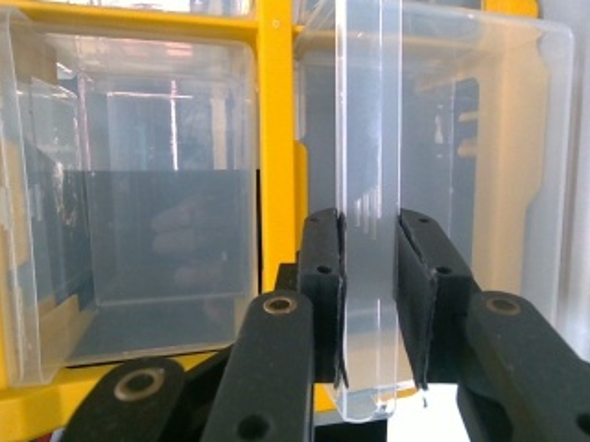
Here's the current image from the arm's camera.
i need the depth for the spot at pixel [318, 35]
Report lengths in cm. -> Around 13.9 cm.
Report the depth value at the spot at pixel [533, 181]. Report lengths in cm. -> Around 15.9 cm.
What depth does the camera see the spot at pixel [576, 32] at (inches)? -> Around 5.6 in.
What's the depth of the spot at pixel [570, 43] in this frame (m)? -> Around 0.141 m.
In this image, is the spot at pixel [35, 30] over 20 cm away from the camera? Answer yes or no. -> No.
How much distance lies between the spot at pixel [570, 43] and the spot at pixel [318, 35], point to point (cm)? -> Around 9.5 cm.
